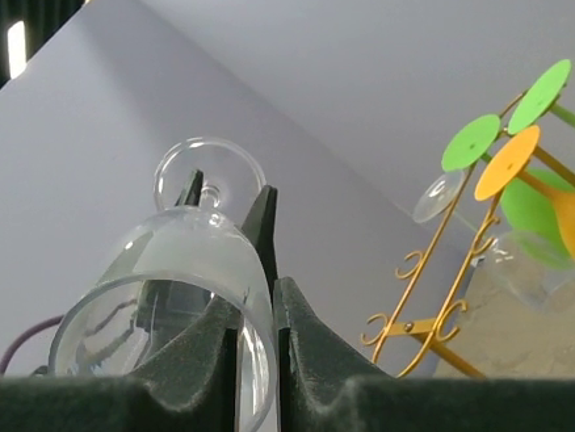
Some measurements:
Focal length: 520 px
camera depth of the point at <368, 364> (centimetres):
8.5
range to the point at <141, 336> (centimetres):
16.2
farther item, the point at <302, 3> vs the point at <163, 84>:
point at <163, 84>
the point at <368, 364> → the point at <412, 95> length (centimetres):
83.8
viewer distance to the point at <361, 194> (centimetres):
106.9
